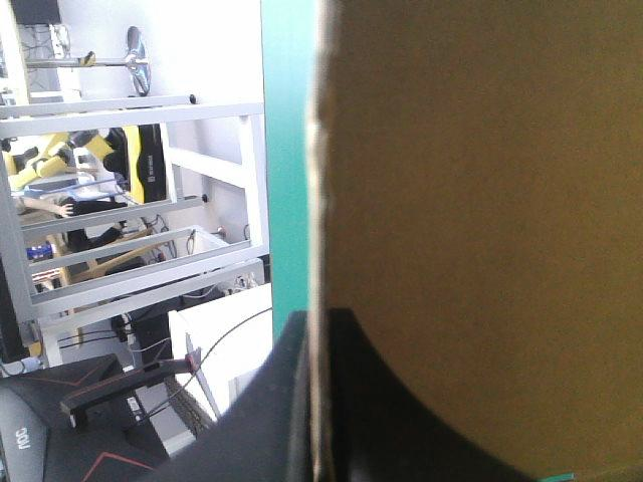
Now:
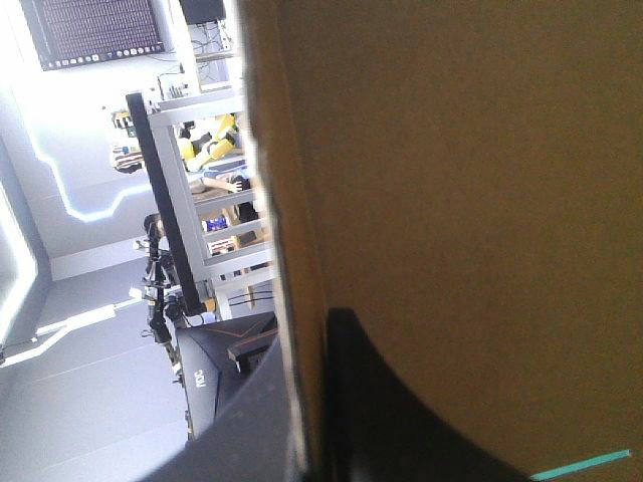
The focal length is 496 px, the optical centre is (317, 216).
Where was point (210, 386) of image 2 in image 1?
[36, 446]
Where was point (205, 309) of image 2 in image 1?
[28, 354]
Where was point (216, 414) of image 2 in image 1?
[44, 479]
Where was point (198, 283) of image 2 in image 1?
[22, 324]
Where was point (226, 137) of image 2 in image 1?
[59, 153]
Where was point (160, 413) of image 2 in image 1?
out of view
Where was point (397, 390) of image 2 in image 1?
on the gripper
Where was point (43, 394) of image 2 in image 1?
out of view
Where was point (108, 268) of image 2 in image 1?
out of view
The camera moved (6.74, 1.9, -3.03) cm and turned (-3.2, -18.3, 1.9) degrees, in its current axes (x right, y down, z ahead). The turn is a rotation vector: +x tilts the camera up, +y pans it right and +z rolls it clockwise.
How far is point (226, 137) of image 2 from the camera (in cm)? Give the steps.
Match in image 1: (59, 153)
Lens distortion: small
With the camera's turn undone = (59, 153) rotated by (3.2, 18.3, -1.9) degrees = (234, 138)
Parallax in x = 234 - 226 = 8 px, too small to triangulate
Depth ~ 396.3 cm
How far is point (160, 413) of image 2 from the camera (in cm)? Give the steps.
Match in image 1: out of view, so can't triangulate
Depth ~ 370.1 cm
